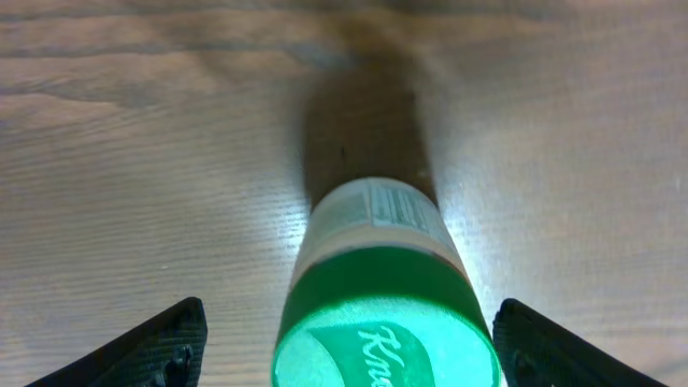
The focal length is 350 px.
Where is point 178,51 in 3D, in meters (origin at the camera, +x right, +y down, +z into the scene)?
(-0.069, -0.059, 0.143)

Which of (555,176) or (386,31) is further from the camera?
(555,176)

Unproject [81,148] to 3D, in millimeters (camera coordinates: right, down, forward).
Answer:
(-125, -21, 162)

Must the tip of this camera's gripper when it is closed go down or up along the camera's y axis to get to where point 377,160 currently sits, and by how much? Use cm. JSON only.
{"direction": "up", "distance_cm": 4.9}

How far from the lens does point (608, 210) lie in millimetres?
164

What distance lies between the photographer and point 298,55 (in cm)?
14.2

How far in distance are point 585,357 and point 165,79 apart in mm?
167

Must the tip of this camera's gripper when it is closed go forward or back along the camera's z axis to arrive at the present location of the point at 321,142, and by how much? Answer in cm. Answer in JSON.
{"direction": "forward", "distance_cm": 6.1}

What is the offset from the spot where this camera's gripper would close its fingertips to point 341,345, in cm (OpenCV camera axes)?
(-0.1, 0.6, -0.4)

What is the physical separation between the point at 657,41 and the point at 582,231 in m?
0.085

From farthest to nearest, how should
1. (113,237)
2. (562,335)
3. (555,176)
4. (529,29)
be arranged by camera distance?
1. (113,237)
2. (555,176)
3. (529,29)
4. (562,335)

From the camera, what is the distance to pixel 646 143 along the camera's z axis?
0.495ft

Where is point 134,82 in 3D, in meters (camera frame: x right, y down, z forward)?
(-0.091, -0.048, 0.148)

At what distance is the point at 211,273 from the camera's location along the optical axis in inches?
7.41

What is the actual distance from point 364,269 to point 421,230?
3.2 centimetres

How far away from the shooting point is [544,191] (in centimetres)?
16.2

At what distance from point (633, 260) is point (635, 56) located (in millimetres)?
101

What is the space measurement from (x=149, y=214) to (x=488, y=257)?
0.173m

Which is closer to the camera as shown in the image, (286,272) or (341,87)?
(341,87)

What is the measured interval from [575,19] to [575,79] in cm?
2.2

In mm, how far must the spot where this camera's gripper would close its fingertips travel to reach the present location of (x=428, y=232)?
45

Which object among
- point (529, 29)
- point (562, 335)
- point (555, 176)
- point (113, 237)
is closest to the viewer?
point (562, 335)

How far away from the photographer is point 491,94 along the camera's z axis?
5.71 inches

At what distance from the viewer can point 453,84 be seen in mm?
144

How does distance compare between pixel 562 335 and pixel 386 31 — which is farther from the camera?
pixel 386 31

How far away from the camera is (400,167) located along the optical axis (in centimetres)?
15.9

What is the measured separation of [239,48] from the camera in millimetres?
142
